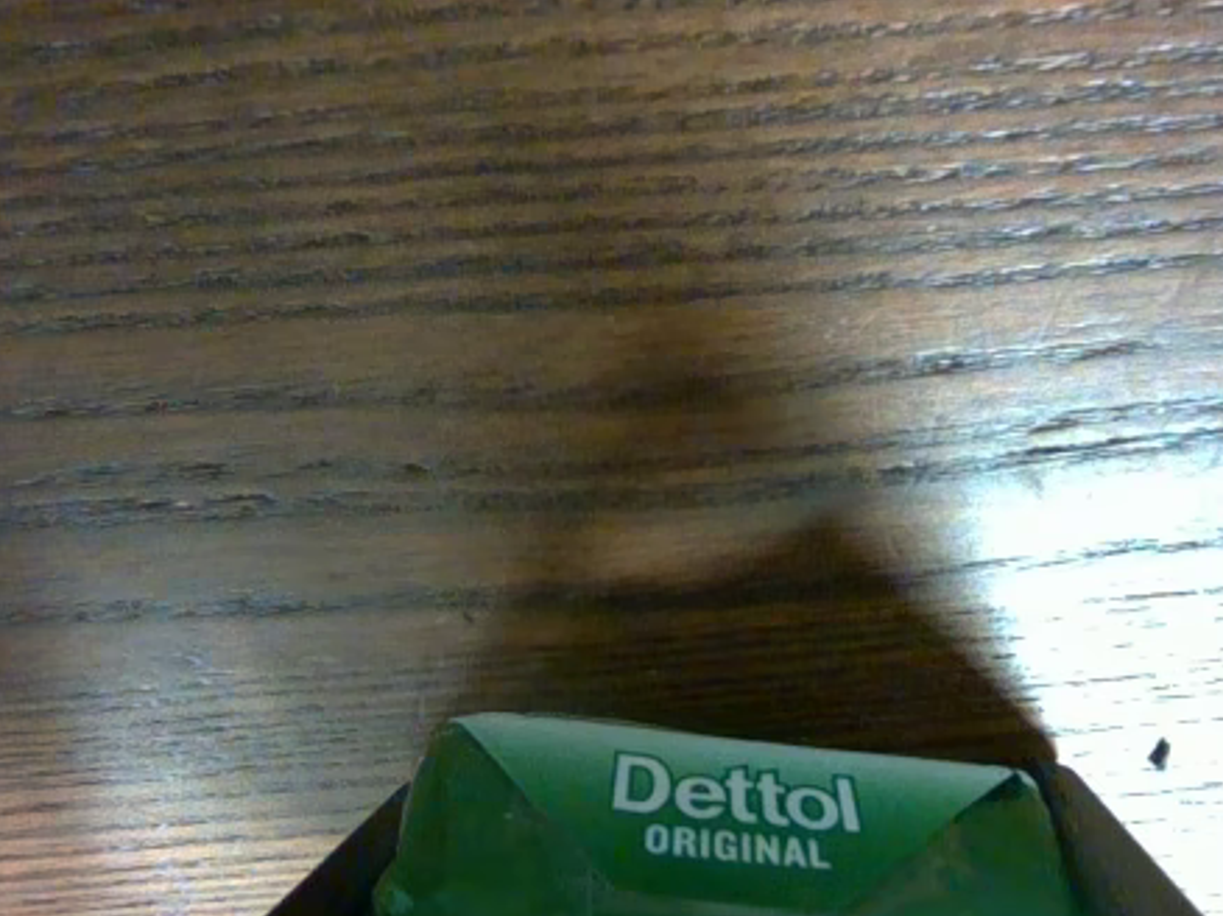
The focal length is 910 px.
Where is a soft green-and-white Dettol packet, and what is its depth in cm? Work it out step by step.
Pixel: (640, 864)
Opposite edges: (397, 858), (1059, 858)
Span in pixels = 1059 − 397 = 662 px
Real span ≈ 5.4 cm
Depth = focal length × real span ÷ span in pixels = 910 × 5.4 ÷ 662 = 7.4 cm
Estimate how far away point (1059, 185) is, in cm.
7.2
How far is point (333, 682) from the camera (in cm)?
9.1
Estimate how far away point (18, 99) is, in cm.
6.9
